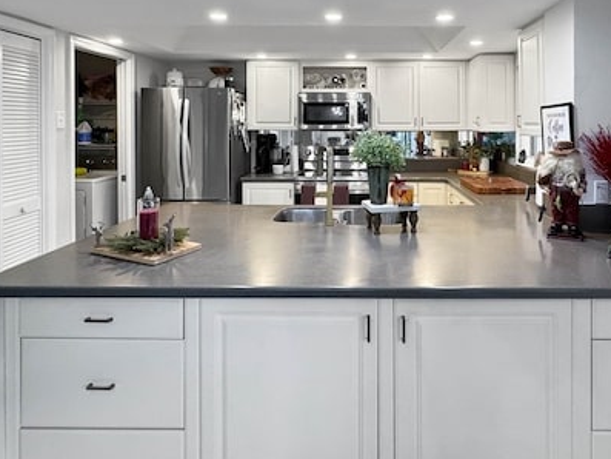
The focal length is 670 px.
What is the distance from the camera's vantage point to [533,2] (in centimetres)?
343

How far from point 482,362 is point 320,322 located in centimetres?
53

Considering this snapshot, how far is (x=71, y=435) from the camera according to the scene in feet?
7.22

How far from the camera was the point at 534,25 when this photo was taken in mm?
3939

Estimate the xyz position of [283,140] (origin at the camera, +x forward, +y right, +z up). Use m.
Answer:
(6.95, -0.22, 0.93)

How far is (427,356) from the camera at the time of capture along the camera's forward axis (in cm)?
216

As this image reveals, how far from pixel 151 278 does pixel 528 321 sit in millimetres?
1234

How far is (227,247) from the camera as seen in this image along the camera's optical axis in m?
2.81

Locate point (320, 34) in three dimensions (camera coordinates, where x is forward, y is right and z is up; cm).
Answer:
(543, 13, 161)

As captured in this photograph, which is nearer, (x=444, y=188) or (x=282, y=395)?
(x=282, y=395)

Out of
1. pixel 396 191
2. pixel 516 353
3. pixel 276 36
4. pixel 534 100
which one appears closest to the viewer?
pixel 516 353

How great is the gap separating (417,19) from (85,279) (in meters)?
2.64

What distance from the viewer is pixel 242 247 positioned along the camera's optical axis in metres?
2.81

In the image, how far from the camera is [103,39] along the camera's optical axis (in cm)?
490

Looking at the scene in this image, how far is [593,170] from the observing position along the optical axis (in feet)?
10.9

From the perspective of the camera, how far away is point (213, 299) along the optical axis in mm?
2159

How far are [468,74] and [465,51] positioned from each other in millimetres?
593

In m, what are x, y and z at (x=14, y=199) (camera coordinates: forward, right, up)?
(4.12, -1.79, 0.19)

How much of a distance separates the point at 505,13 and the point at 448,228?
4.57 ft

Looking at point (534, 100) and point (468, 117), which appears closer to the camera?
point (534, 100)

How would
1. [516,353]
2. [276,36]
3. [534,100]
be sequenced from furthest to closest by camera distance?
[276,36], [534,100], [516,353]

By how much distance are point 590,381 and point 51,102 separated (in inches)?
145

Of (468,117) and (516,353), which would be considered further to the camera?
(468,117)
